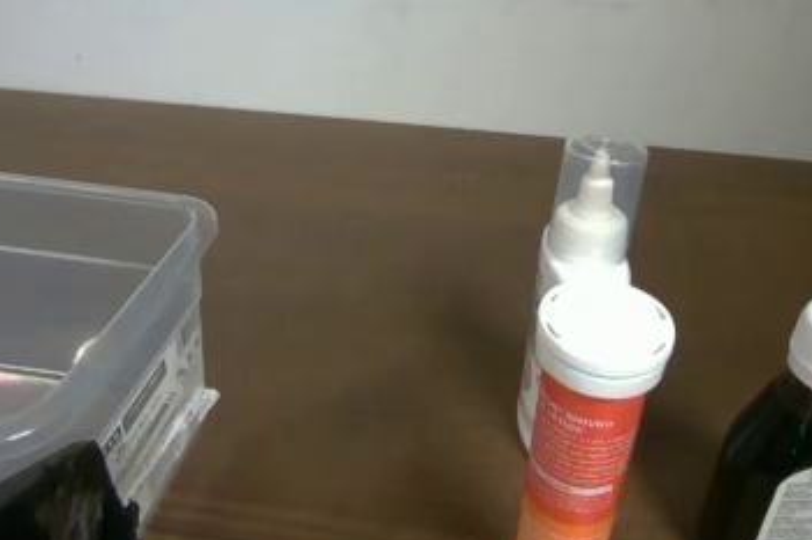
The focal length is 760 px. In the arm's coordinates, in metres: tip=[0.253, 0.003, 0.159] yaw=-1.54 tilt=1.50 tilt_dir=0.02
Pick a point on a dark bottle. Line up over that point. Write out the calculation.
Dark bottle: at (792, 476)
Going straight down, the gripper lands: below the picture
Offset right in the picture: about 0.113 m
Offset up in the picture: about 0.109 m
Picture right, in the arm's axes = (cos(yaw), sin(yaw)) = (cos(-1.54), sin(-1.54)) = (0.031, -1.000)
Picture up, in the arm's axes = (-sin(yaw), cos(yaw)) = (1.000, 0.031)
Move = offset right * picture right + offset up * picture up = 0.113 * (0.031, -1.000) + 0.109 * (1.000, 0.031) = (0.113, -0.110) m
New position = tip + move = (0.253, 0.003) + (0.113, -0.110) = (0.366, -0.107) m
Distance to move = sqrt(0.113^2 + (-0.110)^2) = 0.158 m
Lined up already (within 0.02 m)? 0.158 >= 0.02, so no
